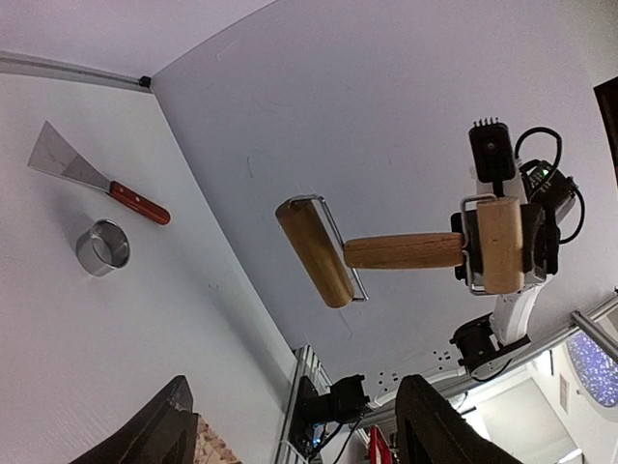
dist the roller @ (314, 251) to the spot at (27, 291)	27.6 cm
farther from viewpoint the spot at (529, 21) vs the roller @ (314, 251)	The spot at (529, 21)
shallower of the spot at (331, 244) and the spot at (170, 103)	The spot at (331, 244)
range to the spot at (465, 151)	63.0 cm
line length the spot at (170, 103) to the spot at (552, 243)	73.8 cm
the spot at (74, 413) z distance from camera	22.2 cm
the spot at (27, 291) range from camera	23.4 cm
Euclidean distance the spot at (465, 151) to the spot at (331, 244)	52.1 cm
